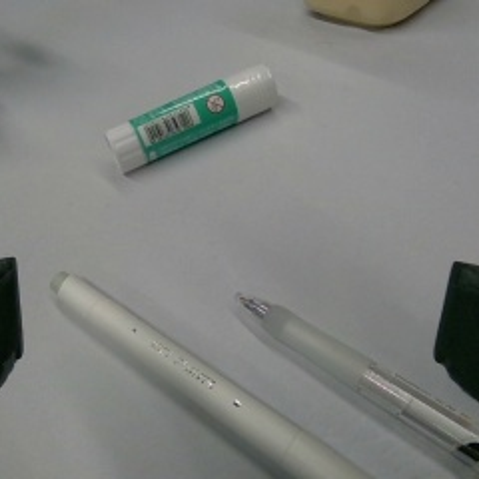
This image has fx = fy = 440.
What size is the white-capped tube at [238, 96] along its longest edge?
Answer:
About 97 mm.
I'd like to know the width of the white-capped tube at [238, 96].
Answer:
About 23 mm.
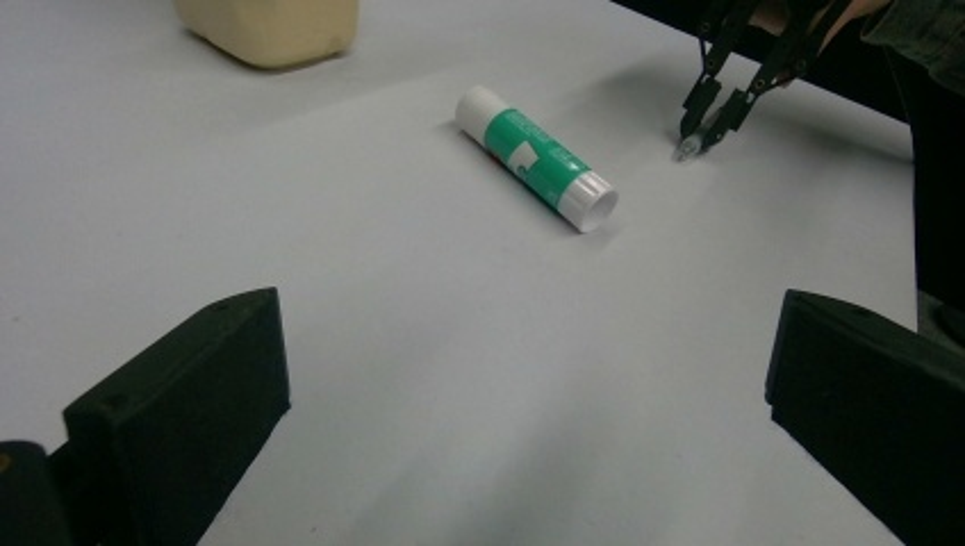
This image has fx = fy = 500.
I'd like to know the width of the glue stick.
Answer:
About 22 mm.
